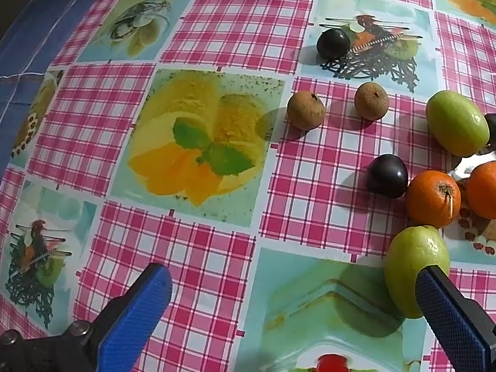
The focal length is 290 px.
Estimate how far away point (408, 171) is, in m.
0.19
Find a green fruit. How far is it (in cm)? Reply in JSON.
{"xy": [414, 249], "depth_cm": 14.5}
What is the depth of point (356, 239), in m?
0.18
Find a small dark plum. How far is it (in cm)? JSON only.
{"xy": [385, 173], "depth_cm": 17.2}
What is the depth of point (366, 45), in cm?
22.9
